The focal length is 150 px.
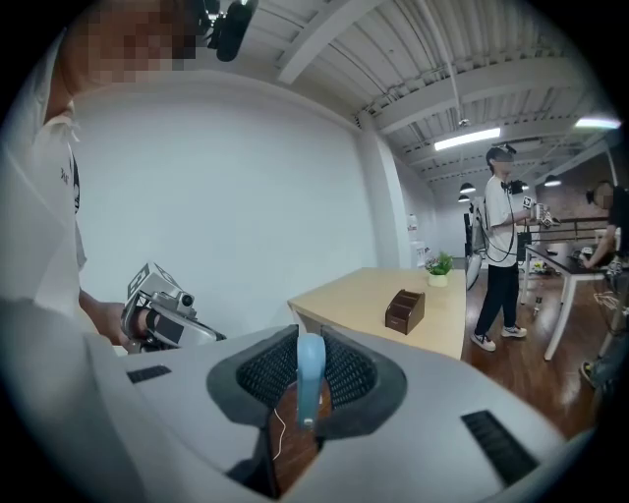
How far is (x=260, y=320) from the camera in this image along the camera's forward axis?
0.878 meters

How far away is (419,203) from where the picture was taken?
3118mm

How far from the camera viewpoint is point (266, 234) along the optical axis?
3.041 feet

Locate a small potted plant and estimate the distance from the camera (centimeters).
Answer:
(439,264), 66.9 centimeters

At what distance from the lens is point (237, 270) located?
0.808 meters

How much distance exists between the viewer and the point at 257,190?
891 millimetres

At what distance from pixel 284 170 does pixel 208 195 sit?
1.824ft

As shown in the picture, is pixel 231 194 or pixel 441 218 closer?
pixel 231 194

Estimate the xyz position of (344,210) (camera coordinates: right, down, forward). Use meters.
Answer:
(0.290, -0.394, 1.395)

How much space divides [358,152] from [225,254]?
185.1 cm

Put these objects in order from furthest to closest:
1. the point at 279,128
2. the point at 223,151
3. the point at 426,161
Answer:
the point at 426,161 > the point at 279,128 > the point at 223,151

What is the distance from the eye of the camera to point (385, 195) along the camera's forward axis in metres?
1.650

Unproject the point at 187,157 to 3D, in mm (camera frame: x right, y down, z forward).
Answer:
(-731, -540, 614)

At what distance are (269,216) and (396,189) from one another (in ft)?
5.599

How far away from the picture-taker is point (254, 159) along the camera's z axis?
0.868 m

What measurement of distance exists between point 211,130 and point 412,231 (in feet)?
8.403

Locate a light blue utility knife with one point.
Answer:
[311, 385]

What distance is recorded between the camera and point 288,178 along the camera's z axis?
1.031 metres

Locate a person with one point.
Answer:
(503, 247)

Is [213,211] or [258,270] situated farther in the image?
[258,270]
